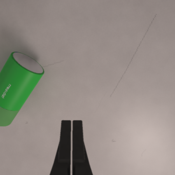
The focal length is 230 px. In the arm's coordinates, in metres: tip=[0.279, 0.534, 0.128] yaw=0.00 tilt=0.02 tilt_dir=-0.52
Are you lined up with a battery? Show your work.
Battery: pixel (11, 89)
Spot straight below the gripper: (70, 85)
Error right in the image ≈ -0.040 m
Error up in the image ≈ 0.008 m
Image right, in the arm's axes = (cos(yaw), sin(yaw)) = (cos(0.00), sin(0.00)) = (1.000, 0.000)
Image up, in the arm's axes = (-sin(yaw), cos(yaw)) = (0.000, 1.000)
Move = error right * image right + error up * image up = -0.040 * (1.000, 0.000) + 0.008 * (0.000, 1.000) = (-0.040, 0.008) m
Goal = tip + move = (0.279, 0.534) + (-0.040, 0.008) = (0.239, 0.542) m
Distance to move = sqrt((-0.040)^2 + 0.008^2) = 0.041 m
Lined up (within 0.02 m)? 0.041 >= 0.02, so no
